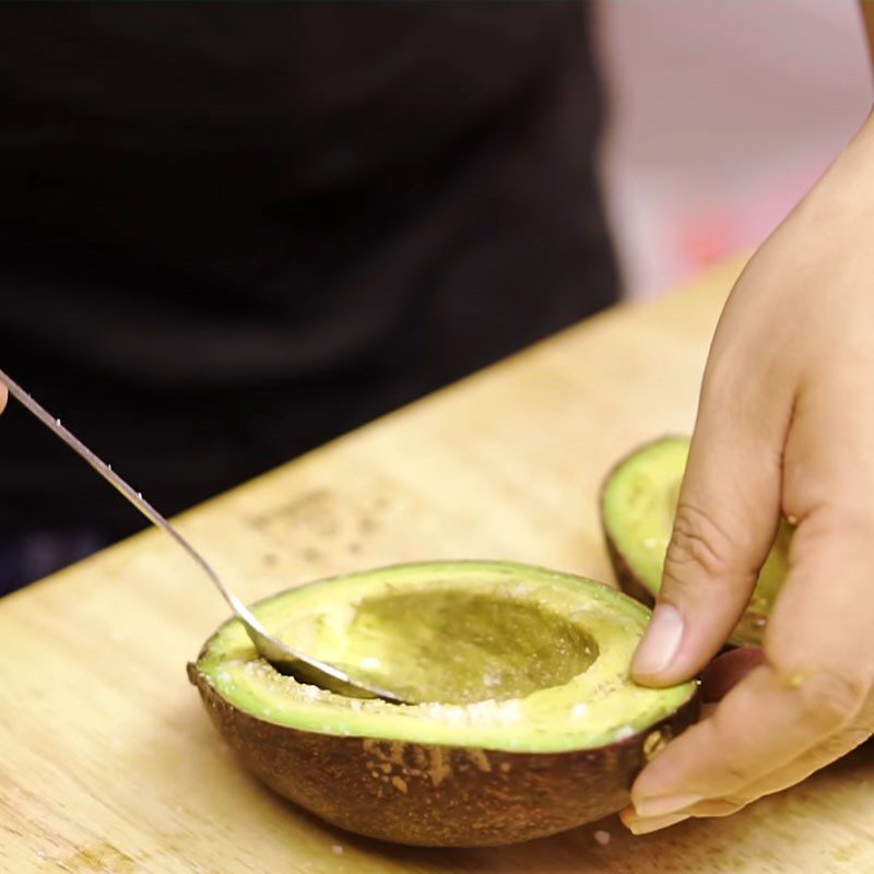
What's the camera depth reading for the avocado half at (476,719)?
Roughly 0.467 m.
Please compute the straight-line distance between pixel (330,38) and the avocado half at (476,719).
Roughly 0.256 m.
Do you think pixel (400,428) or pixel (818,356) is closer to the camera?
Pixel (818,356).
